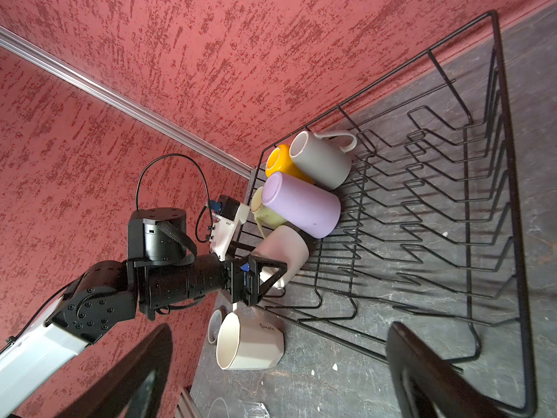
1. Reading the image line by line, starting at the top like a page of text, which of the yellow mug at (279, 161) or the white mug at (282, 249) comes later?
the white mug
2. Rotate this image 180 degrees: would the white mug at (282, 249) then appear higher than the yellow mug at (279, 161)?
yes
